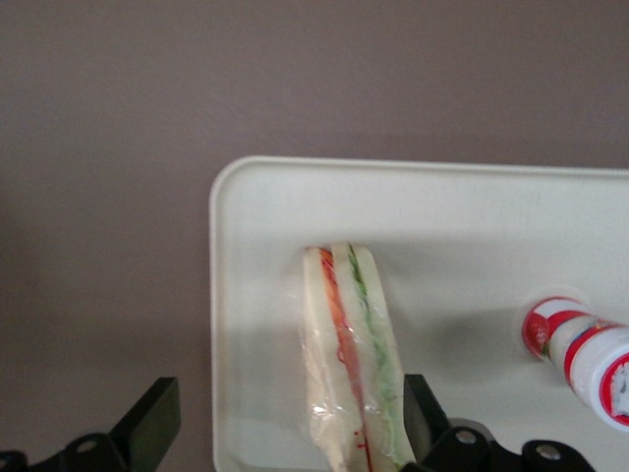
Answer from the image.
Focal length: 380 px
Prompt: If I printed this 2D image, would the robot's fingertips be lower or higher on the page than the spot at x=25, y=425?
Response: higher

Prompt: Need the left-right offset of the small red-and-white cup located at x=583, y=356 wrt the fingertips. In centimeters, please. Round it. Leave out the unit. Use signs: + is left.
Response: -16

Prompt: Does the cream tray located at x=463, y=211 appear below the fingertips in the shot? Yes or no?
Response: no

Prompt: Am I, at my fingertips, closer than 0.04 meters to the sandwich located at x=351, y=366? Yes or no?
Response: no

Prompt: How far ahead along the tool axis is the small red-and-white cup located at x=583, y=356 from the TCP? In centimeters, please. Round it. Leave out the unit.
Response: 5

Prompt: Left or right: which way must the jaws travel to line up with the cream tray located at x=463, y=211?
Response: right

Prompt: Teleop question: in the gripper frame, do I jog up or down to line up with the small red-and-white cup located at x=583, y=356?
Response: down

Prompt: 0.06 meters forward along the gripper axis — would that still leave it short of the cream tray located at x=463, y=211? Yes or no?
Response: yes

